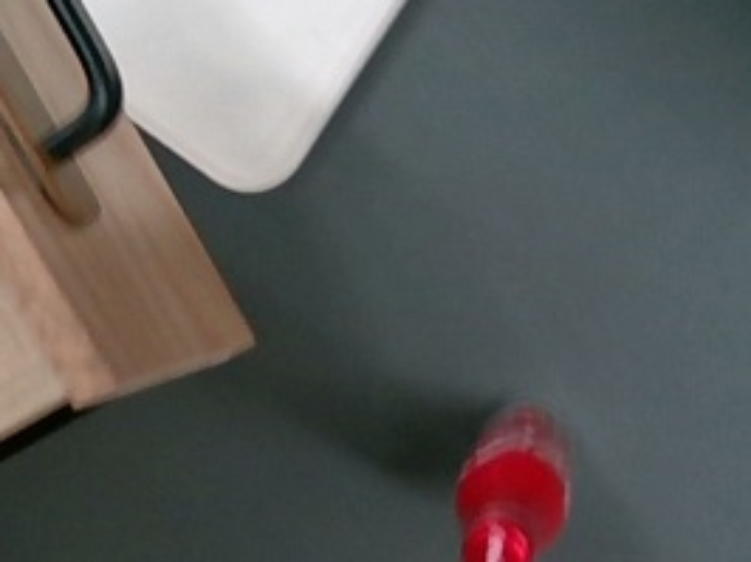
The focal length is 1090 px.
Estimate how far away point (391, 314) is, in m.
0.601
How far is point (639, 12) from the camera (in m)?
0.548
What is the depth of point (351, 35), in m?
0.568
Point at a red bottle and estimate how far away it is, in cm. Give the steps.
Position in the image: (506, 498)
Endpoints: (455, 499), (568, 499)
Size in the image = 568 - 455 = 113 px
Actual size ≈ 5.1 cm
Depth = focal length × actual size / size in the image = 1090 × 5.1 / 113 = 49.2 cm
